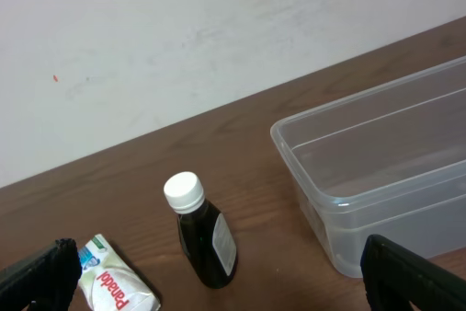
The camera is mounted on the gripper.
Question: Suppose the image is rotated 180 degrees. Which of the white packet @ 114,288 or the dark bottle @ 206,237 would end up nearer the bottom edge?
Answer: the dark bottle

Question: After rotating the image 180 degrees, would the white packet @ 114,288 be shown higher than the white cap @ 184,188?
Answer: yes

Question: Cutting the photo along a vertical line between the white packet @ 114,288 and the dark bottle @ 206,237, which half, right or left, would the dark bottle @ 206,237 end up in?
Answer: right

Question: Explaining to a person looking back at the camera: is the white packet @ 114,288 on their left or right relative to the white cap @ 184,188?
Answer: right

